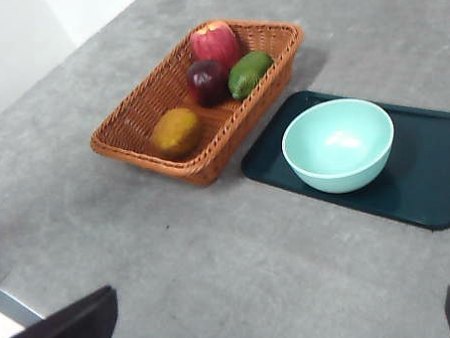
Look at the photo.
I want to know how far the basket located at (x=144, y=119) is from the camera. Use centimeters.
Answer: 63.2
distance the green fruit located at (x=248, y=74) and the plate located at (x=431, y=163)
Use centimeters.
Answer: 26.3
